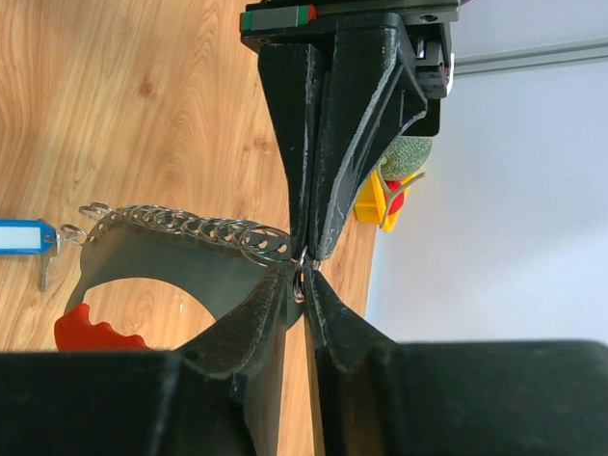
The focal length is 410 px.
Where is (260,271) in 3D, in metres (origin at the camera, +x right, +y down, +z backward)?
(-0.017, 0.017, -0.160)

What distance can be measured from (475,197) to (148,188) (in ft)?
2.11

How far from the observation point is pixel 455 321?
2.488ft

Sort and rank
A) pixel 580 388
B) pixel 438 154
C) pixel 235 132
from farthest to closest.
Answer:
pixel 438 154 → pixel 235 132 → pixel 580 388

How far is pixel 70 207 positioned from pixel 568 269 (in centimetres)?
74.3

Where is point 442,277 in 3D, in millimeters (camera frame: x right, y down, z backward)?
(263, 93, -787)

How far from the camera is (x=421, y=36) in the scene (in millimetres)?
167

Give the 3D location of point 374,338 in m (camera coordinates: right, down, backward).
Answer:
(0.014, 0.022, -0.082)

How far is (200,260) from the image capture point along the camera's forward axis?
0.582 feet

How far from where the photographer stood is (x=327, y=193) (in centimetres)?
14.6

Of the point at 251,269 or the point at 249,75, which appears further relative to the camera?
the point at 249,75

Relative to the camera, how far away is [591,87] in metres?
0.75

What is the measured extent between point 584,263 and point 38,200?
775 mm

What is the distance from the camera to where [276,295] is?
11.4 centimetres

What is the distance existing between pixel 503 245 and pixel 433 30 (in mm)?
677

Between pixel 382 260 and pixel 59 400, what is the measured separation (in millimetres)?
835

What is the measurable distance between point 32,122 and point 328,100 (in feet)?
0.73

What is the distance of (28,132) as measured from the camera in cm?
26.2

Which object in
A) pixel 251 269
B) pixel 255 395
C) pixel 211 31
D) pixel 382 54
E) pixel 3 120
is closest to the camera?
pixel 255 395

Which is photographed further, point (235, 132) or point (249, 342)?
point (235, 132)

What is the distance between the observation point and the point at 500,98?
0.82 meters

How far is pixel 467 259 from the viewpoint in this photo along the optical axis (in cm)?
77.4

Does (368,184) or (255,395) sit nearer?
(255,395)
